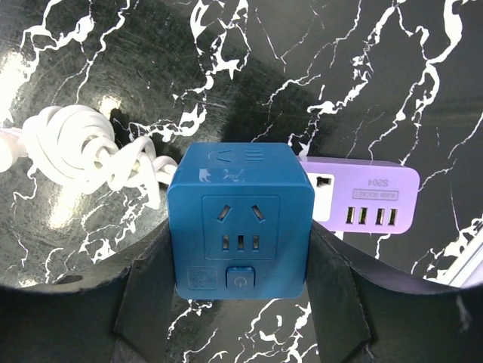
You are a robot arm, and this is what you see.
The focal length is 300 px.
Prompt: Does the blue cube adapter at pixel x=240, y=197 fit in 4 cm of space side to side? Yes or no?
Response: no

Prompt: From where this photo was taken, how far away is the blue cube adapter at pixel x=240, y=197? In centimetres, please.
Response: around 11.6 cm

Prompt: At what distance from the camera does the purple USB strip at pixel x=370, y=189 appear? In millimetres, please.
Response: around 207 mm

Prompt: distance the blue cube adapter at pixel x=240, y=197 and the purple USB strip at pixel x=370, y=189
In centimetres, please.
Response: around 12.8 cm

